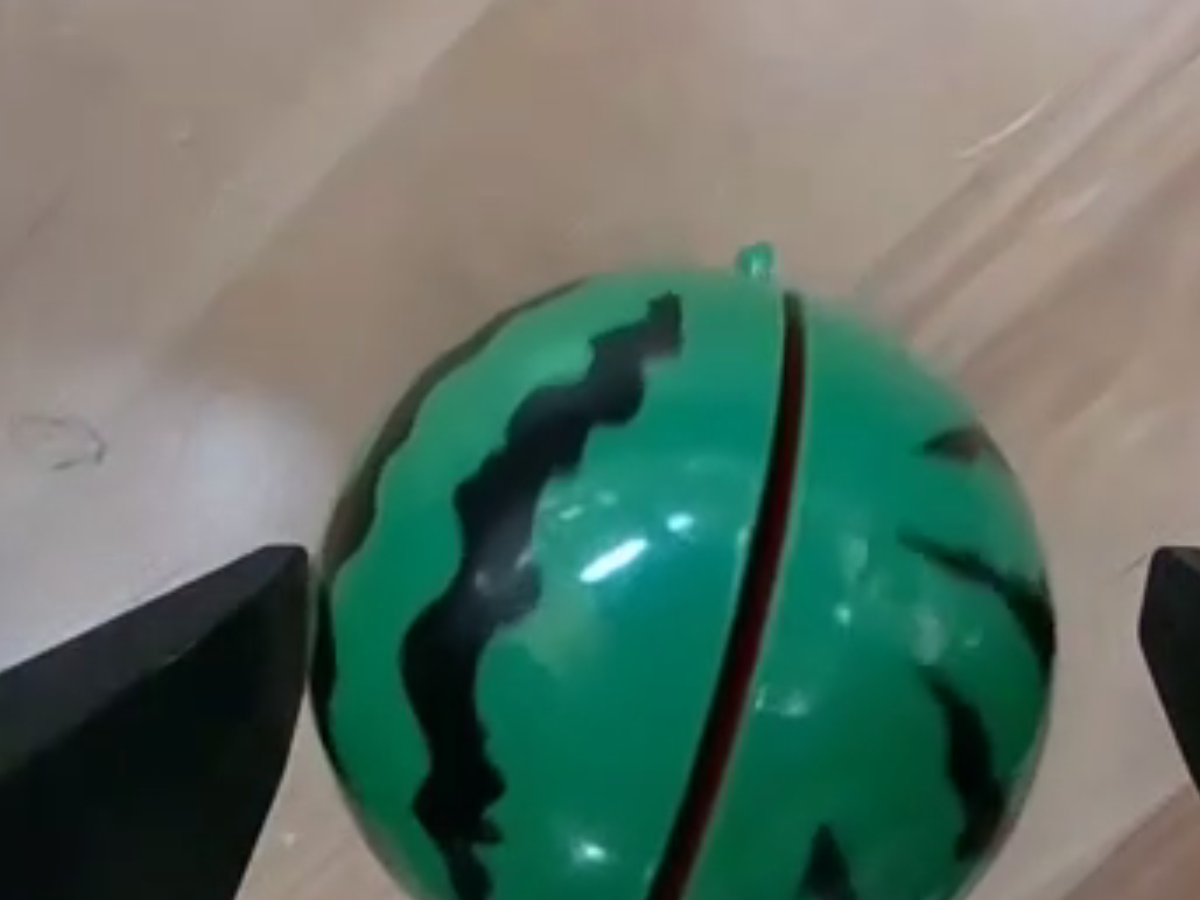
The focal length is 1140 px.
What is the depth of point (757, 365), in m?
0.09
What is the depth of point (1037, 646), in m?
0.10
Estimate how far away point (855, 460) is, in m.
0.09
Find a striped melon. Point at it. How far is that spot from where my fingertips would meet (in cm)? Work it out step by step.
Where the fingertips would meet: at (756, 609), depth ≈ 11.0 cm
Striped melon: at (687, 642), depth ≈ 8.4 cm
Ahead = object depth - fingertip depth = 8.4 - 11.0 = -2.6 cm
Right of the fingertips ≈ -0.7 cm
Down from the fingertips ≈ -0.2 cm
Total distance = √(ahead² + right² + down²) = √((-2.6)² + (-0.7)² + (-0.2)²) = 2.7 cm
